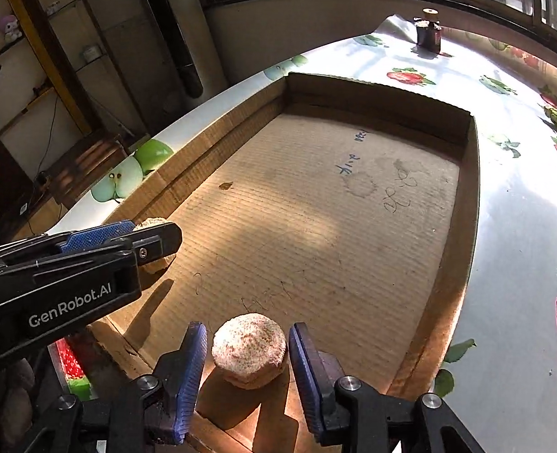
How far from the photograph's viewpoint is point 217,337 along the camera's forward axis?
109 mm

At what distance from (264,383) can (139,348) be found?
0.266ft

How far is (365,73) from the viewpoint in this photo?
0.35 meters

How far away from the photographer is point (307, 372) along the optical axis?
0.08m

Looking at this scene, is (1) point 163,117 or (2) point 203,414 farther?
(1) point 163,117

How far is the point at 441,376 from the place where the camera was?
109mm

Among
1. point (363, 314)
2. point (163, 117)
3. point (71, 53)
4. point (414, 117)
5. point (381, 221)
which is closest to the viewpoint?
point (363, 314)

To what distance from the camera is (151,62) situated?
4.944 ft

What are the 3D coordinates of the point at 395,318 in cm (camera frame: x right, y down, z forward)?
(6.2, 4.6, 13.1)

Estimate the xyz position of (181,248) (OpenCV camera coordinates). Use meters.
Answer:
(-0.067, 0.014, 0.184)

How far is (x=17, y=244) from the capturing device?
4.25 inches

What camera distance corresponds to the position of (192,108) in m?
1.79

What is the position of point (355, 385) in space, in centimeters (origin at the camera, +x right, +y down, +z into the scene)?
(2.5, 4.7, 7.3)

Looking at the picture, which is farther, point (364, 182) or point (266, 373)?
point (364, 182)

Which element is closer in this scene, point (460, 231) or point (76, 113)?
point (460, 231)

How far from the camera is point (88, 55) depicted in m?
1.20

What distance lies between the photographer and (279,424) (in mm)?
106

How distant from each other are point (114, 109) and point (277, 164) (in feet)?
6.07

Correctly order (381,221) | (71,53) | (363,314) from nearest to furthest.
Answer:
(363,314) → (381,221) → (71,53)

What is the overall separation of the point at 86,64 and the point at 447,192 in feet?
6.37

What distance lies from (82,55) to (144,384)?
1961 millimetres

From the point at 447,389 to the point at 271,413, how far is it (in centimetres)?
9.0

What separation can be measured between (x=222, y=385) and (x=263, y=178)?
0.15 metres
